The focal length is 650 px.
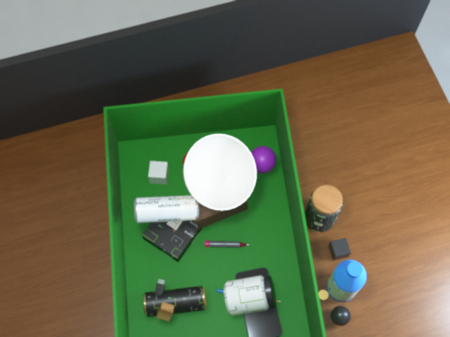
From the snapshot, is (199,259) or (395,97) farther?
(395,97)

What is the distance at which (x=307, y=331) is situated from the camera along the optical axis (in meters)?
1.397

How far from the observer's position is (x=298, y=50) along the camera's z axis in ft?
5.312

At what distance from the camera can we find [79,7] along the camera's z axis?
254.9cm

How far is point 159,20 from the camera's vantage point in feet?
4.500

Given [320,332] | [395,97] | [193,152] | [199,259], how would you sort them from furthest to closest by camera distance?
[395,97] → [199,259] → [193,152] → [320,332]

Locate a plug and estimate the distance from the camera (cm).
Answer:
(159, 287), 137.5 cm

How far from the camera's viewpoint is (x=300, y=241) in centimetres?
138.3

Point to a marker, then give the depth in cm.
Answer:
(225, 243), 145.9 cm

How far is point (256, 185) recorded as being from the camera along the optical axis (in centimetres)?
153.1

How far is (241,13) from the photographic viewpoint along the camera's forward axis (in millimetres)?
1408

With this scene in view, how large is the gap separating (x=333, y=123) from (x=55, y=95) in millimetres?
672

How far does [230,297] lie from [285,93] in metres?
0.557

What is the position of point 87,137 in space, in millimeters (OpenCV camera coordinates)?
(-338, -75, 1584)

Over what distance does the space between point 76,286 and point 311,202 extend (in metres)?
0.552

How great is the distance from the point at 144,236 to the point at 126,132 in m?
0.261

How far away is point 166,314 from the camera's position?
1347 millimetres

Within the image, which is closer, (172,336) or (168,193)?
(172,336)

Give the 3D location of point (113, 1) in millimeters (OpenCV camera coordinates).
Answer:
(-442, -666, 2561)
